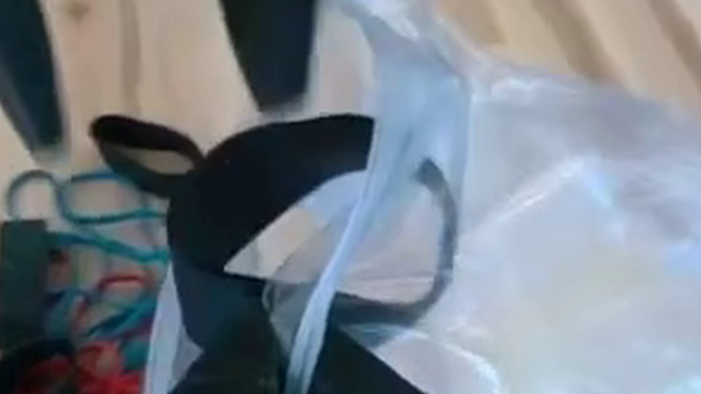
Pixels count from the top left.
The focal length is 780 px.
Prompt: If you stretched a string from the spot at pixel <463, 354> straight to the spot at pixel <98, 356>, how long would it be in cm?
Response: 13.0

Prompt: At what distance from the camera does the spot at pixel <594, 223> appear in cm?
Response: 32.2

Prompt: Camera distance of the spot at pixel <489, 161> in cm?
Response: 32.5

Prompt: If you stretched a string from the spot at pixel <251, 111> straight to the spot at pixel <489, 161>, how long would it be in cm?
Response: 11.0

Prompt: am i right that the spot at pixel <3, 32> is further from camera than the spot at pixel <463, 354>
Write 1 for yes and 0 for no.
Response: 0

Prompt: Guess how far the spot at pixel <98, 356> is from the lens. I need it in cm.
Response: 27.1

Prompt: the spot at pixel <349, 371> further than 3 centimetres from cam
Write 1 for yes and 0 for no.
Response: 1

